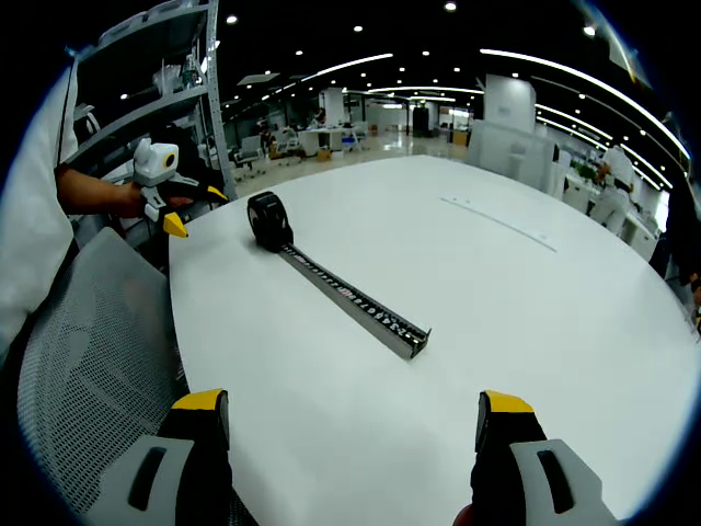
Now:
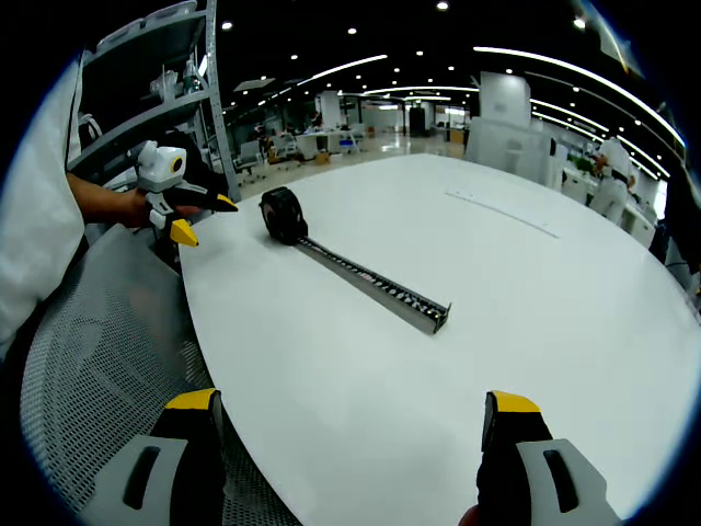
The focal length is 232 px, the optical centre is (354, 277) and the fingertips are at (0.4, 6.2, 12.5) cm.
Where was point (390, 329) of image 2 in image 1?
[365, 351]
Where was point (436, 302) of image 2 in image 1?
[416, 325]
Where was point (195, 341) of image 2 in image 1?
[177, 346]
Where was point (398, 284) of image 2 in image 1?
[378, 302]
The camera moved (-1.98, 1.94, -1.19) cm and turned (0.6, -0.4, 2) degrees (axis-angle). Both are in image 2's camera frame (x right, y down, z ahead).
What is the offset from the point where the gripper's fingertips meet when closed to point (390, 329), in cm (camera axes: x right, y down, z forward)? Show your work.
In image 1: (365, 351)
Lens distortion: too large to triangulate
Depth ≈ 20.5 cm
Right of the camera ≈ 3.3 cm
Down from the camera ≈ 4.7 cm
From the fingertips = (right, down, depth) − fingertips = (3.3, 4.7, 20.5) − (0.4, 6.2, 12.5) = (2.9, -1.5, 8.0) cm
Between the fingers? no
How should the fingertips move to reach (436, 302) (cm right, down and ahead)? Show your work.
In image 1: (416, 325)
Lens distortion: small
Without the rotation = (416, 325) rotated by (-0.6, 0.4, -2) degrees = (420, 325)
Parallax in y = 325 − 302 = 23 px
Pixels from centre = 325 − 277 = 48 px
Depth = (focal length × move down − pixels from centre × move ahead) / parallax = (232 × 1.94 − 48 × (-1.19)) / 23 = (450.08 − (-57.12)) / 23 = 507.2 / 23 = 22.1 cm
Right of the camera ≈ 8.2 cm
Down from the camera ≈ 2.4 cm
From the fingertips = (right, down, depth) − fingertips = (8.2, 2.4, 22.1) − (0.4, 6.2, 12.5) = (7.8, -3.8, 9.6) cm
Between the fingers? no
